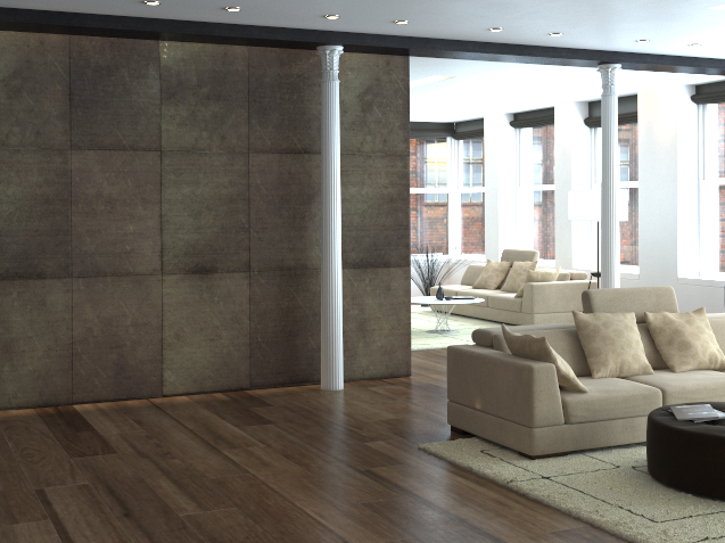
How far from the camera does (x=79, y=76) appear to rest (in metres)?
7.80

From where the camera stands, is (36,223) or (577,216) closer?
(36,223)

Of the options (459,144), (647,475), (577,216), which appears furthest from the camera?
(459,144)

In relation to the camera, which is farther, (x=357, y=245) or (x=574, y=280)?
(x=574, y=280)

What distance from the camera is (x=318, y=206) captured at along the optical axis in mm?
8739

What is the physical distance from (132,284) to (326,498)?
332 cm

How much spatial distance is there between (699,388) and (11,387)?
4978 millimetres

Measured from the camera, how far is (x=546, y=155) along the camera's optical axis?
15.2 m

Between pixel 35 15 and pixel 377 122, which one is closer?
pixel 35 15

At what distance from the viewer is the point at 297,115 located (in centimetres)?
861

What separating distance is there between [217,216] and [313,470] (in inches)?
119

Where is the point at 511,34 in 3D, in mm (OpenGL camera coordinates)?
(1268, 2013, -8518)

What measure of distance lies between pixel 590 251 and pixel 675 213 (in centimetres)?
210

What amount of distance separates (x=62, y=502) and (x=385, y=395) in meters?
3.48

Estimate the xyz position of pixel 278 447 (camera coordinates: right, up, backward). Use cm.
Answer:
(-54, -112, -652)

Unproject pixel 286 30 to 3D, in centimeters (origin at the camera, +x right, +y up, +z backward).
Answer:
(-62, 195, -806)

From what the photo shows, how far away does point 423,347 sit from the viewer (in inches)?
431

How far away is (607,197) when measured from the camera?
32.0 ft

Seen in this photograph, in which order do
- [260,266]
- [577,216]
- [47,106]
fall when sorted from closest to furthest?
1. [47,106]
2. [260,266]
3. [577,216]

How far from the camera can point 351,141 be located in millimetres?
8840

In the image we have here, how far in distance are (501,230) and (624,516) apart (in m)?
10.9

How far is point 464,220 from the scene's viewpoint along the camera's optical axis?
17.3 meters

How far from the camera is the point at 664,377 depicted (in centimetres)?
681
